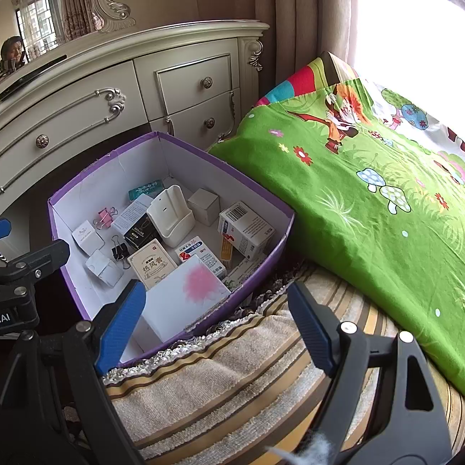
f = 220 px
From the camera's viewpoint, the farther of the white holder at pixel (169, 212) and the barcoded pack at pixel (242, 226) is the white holder.
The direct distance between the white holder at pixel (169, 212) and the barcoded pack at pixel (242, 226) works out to 117 millimeters.
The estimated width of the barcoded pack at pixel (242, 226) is 71 millimeters.
